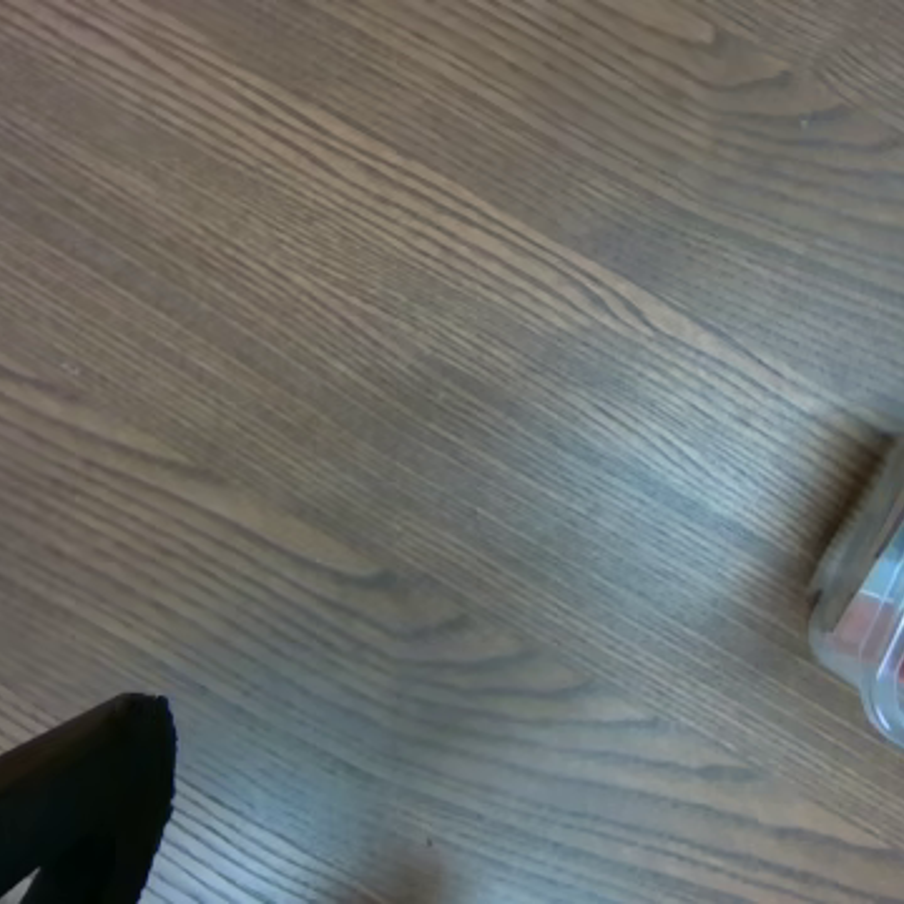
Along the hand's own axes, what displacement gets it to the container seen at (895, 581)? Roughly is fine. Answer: right 11 centimetres, down 9 centimetres and forward 16 centimetres
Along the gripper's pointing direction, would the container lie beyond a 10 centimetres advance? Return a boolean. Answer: true
